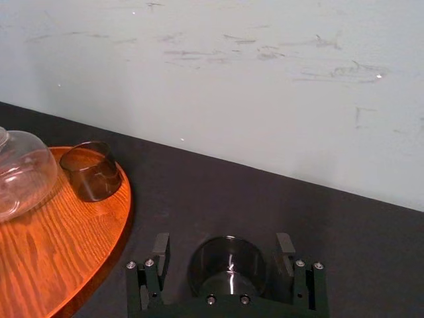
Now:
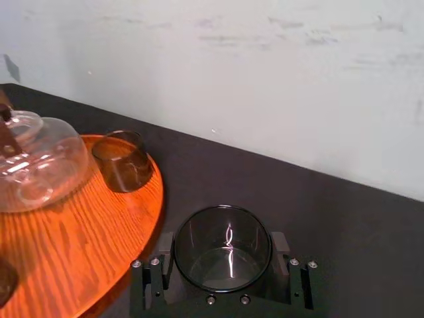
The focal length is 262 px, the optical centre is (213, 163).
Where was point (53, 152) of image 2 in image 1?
[21, 165]
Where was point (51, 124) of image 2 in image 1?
[18, 137]
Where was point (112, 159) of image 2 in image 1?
[80, 170]
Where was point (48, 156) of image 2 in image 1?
[15, 168]
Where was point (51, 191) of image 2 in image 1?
[18, 203]
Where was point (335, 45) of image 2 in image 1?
[284, 59]
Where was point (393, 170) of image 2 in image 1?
[343, 171]
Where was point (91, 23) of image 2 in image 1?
[58, 37]
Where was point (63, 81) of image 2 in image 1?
[33, 93]
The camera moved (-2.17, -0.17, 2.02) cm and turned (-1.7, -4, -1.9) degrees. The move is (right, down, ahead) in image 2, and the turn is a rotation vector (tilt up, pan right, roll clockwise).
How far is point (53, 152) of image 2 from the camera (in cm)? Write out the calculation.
Same point in image 1: (21, 165)
Lens distortion: small
Without the rotation = (21, 165) rotated by (1.7, 4, 1.9) degrees = (48, 152)
Parallax in x = 48 - 53 = -5 px, too small to triangulate
Depth ≈ 32.4 cm
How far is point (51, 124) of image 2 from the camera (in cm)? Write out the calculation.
Same point in image 1: (18, 137)
Lens distortion: small
Without the rotation = (18, 137) rotated by (1.7, 4, 1.9) degrees = (45, 125)
Parallax in x = 45 - 51 = -6 px, too small to triangulate
Depth ≈ 35.2 cm
